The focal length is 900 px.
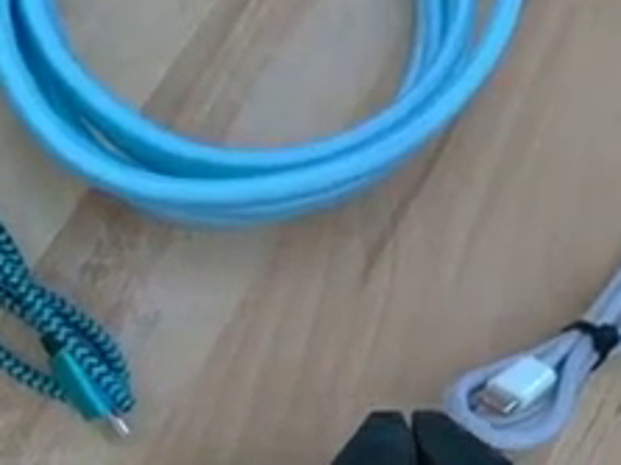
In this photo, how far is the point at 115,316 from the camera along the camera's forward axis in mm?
220

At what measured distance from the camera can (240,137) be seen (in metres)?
0.238

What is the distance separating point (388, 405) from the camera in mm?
233

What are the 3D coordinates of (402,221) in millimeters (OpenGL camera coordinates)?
(25, 3, -245)

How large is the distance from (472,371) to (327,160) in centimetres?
6.4

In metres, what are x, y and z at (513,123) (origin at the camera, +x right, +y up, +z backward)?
(0.058, 0.031, -0.261)

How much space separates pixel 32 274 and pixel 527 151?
0.461 ft

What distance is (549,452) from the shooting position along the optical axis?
0.243 m

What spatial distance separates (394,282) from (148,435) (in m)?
0.075

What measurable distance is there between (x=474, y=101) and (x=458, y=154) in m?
0.017

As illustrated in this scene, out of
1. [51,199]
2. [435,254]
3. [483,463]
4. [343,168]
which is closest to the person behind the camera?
[483,463]

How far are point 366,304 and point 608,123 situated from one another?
0.096 meters

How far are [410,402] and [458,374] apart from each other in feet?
0.051

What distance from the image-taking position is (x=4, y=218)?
8.58 inches

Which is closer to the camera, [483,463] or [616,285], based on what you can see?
[483,463]

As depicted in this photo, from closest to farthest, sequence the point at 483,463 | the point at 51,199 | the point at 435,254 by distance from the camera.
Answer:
the point at 483,463, the point at 51,199, the point at 435,254

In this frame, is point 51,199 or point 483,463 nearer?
point 483,463

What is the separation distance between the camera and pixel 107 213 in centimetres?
22.5

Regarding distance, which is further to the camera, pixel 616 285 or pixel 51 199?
pixel 616 285

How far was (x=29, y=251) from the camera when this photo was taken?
21.8 cm

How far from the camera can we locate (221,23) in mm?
243

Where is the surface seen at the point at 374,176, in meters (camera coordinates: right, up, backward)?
(0.015, 0.013, -0.210)

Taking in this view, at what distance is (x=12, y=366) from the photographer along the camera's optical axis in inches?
8.14
